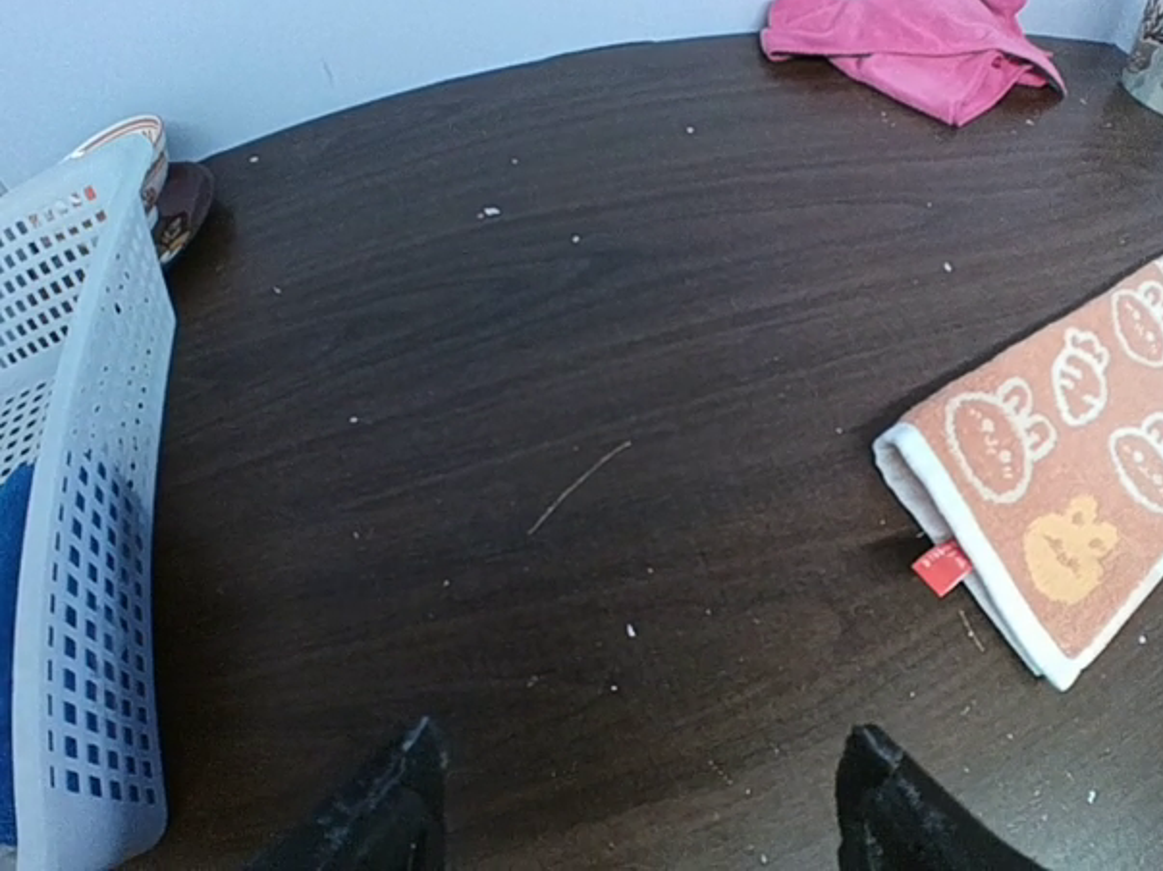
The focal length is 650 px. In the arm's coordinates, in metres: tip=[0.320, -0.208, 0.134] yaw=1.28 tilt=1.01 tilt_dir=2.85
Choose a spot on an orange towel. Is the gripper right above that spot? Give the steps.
Orange towel: pixel (1073, 461)
Where the gripper would land: (639, 786)
Error right in the picture ≈ 0.195 m
Error up in the picture ≈ 0.118 m
Picture right, in the arm's axes = (cos(yaw), sin(yaw)) = (cos(1.28), sin(1.28)) = (0.287, 0.958)
Picture up, in the arm's axes = (-sin(yaw), cos(yaw)) = (-0.958, 0.287)
Move = error right × picture right + error up × picture up = 0.195 × (0.287, 0.958) + 0.118 × (-0.958, 0.287) = (-0.057, 0.221) m
Target = tip + move = (0.320, -0.208) + (-0.057, 0.221) = (0.263, 0.013) m
Distance to move = √((-0.057)² + 0.221²) = 0.228 m
Lined up (within 0.02 m)? 0.228 ≥ 0.02, so no
